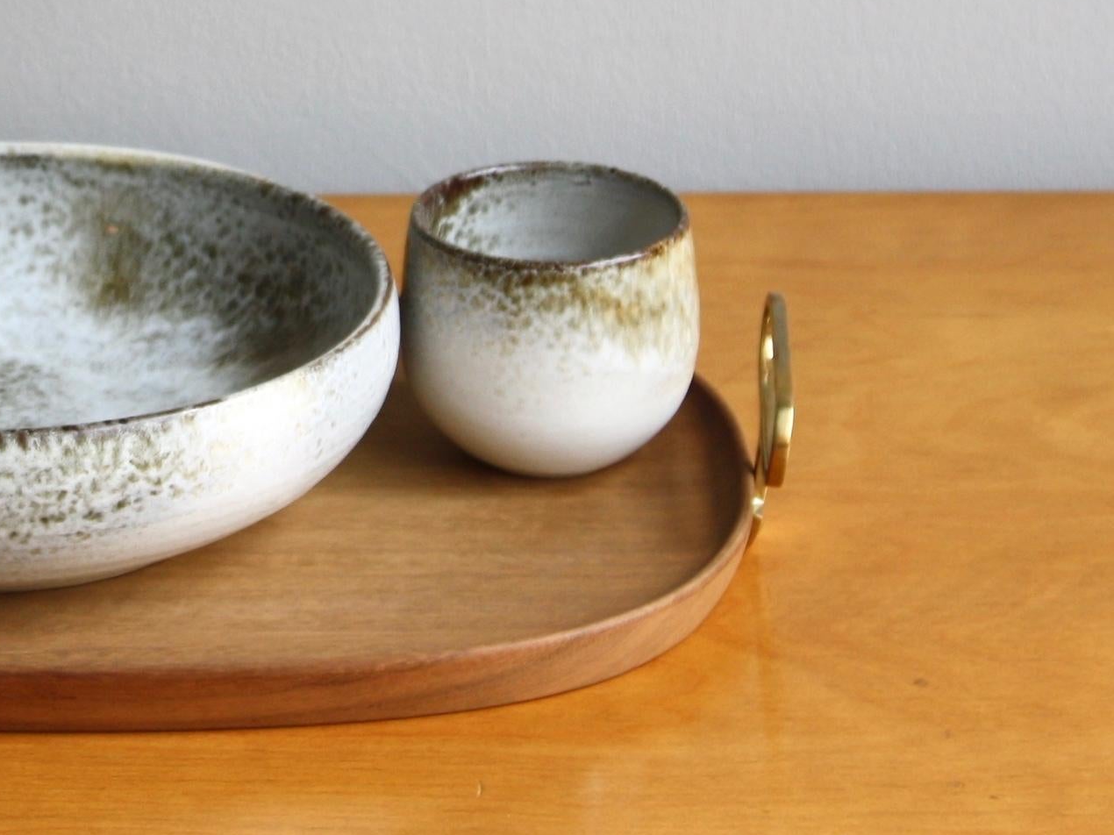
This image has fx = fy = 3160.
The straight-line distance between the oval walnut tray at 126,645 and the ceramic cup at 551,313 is 0.15 meters.
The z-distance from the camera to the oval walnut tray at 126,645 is 0.83 meters.
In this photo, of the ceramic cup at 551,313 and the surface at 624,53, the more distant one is the surface at 624,53.
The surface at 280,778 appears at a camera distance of 0.80 meters.
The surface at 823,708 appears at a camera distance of 0.83 meters.
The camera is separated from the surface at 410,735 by 0.82 meters.
